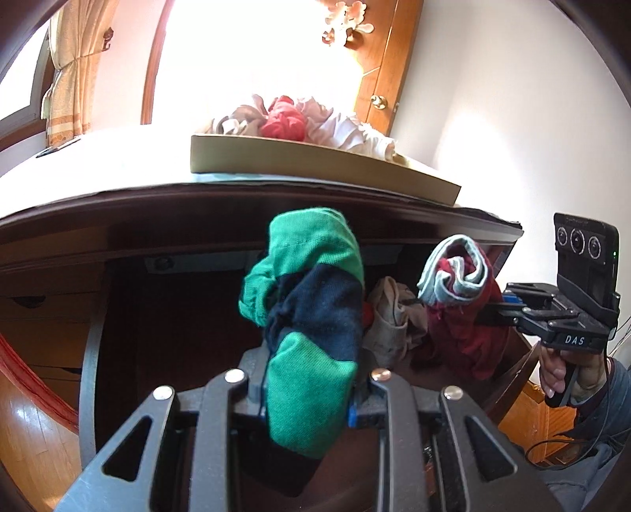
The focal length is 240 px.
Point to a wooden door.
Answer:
(379,67)

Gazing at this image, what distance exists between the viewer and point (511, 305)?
0.132 m

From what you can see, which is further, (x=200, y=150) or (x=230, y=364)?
(x=230, y=364)

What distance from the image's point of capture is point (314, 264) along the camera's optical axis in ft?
0.263

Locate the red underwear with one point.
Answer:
(461, 311)

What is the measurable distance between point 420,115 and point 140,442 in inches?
47.83

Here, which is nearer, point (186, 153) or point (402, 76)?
point (186, 153)

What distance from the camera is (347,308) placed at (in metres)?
0.077

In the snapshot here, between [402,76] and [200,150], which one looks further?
[402,76]

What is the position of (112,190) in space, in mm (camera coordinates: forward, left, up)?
(109, 124, 50)

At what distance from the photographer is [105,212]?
0.109 m

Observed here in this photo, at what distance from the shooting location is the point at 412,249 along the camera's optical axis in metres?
0.375

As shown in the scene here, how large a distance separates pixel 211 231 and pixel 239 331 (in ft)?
0.383

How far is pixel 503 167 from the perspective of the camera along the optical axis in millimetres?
670

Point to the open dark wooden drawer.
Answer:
(94, 354)

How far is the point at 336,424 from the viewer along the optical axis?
0.065 metres

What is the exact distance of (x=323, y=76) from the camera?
3.046 ft

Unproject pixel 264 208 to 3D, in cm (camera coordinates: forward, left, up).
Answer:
(15.8, 3.0, 4.1)

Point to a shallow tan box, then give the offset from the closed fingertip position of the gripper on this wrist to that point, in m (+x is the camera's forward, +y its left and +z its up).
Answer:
[315, 166], offset (0.046, -0.005, 0.116)

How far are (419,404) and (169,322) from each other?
0.231 m

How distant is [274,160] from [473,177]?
3.303 feet
